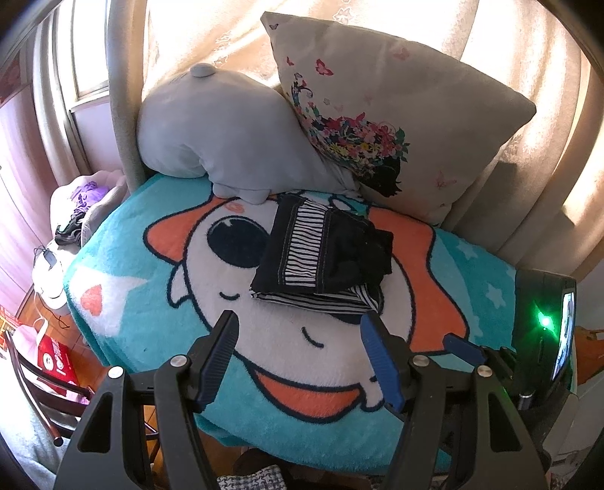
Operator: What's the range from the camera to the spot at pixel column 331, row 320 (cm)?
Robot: 26.1cm
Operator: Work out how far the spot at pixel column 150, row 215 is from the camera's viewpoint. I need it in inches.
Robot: 13.1in
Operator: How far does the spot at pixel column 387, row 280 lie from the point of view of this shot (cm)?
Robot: 30.5cm
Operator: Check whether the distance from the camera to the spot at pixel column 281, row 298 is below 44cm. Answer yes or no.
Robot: yes
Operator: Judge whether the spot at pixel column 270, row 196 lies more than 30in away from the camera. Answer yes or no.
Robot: no
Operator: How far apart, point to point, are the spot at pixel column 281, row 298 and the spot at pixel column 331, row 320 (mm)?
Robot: 64mm
